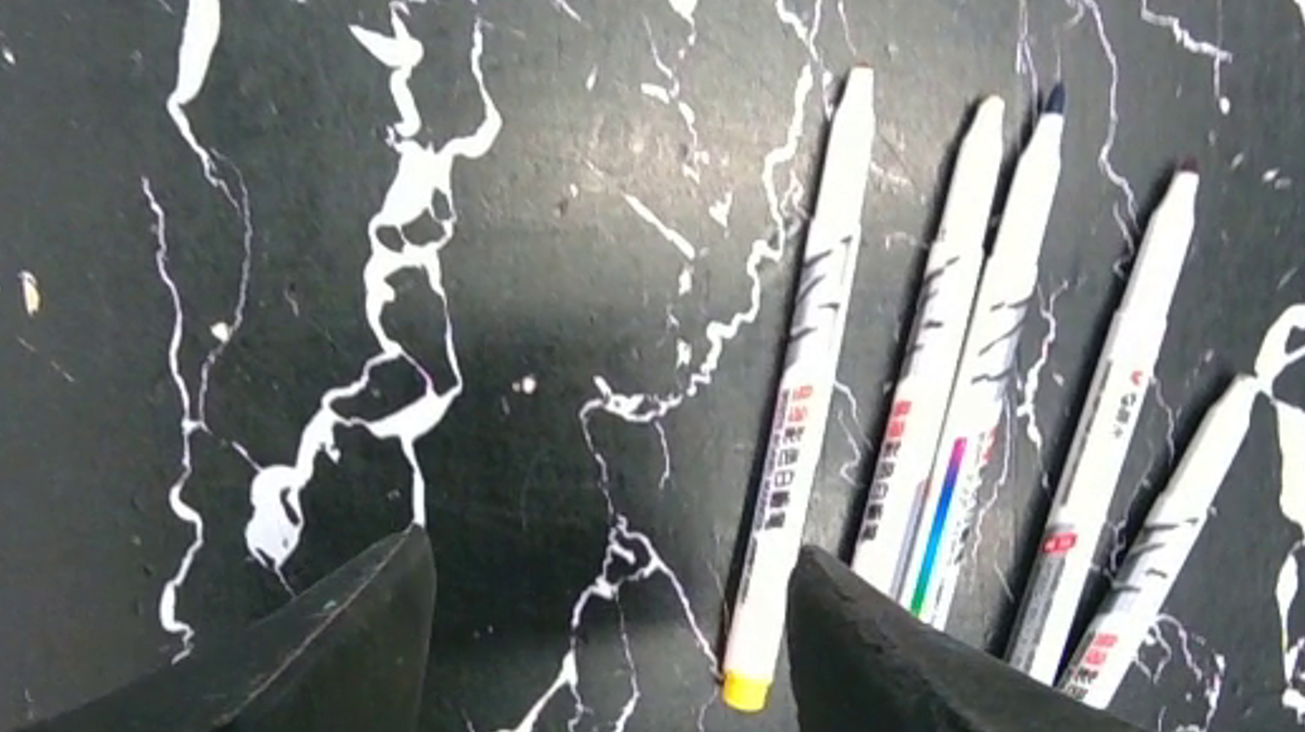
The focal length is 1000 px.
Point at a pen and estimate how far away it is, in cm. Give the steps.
Location: (839, 218)
Edge pixels: (741, 710), (868, 69)
Apparent size = √((868 - 741)² + (710 - 69)²) = 653 px
Actual size ≈ 12.9 cm
Depth = focal length · actual size / apparent size = 1000 · 12.9 / 653 = 19.8 cm
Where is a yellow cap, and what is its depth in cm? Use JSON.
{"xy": [743, 692], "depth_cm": 20.1}
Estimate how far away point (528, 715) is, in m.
0.209
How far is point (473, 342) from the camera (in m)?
0.198
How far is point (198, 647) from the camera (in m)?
0.202
